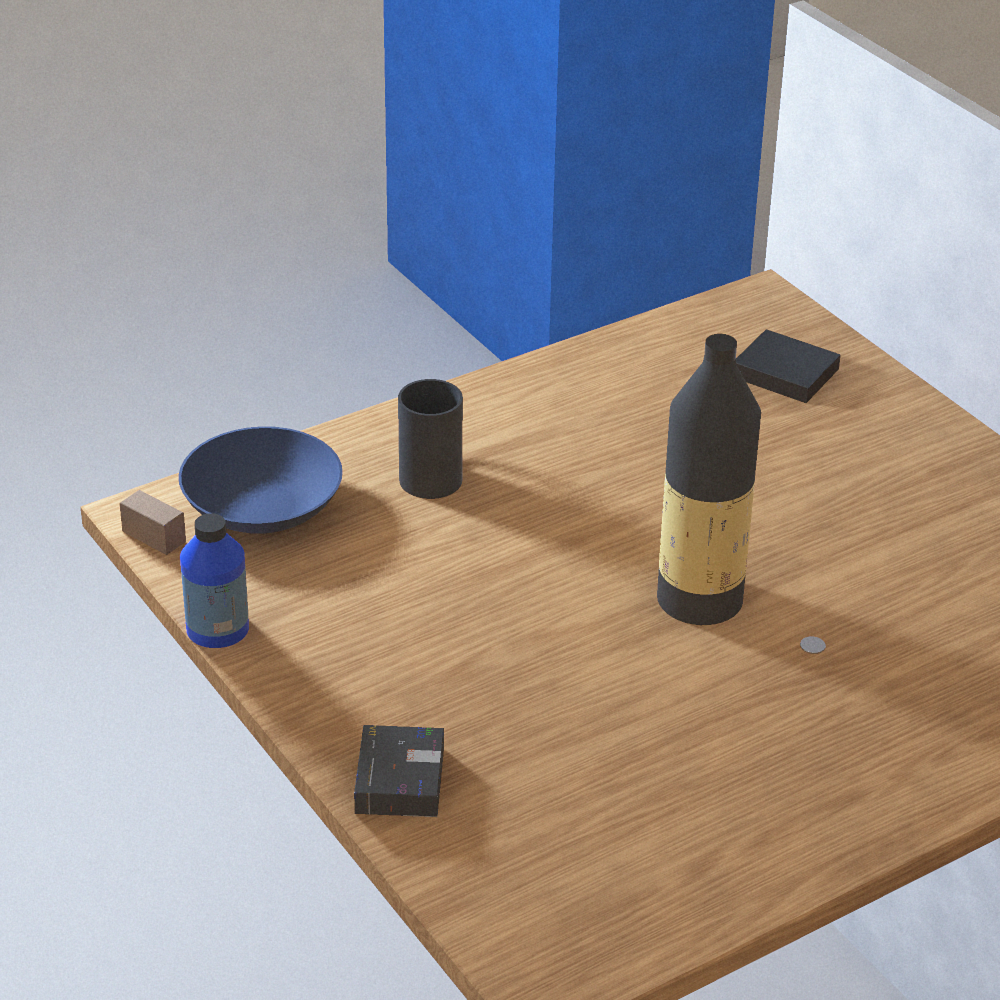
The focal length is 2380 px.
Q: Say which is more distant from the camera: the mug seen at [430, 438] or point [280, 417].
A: point [280, 417]
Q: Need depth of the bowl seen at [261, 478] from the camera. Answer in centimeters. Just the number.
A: 257
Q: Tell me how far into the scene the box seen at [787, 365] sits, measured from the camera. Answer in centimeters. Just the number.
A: 273
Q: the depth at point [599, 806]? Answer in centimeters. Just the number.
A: 219
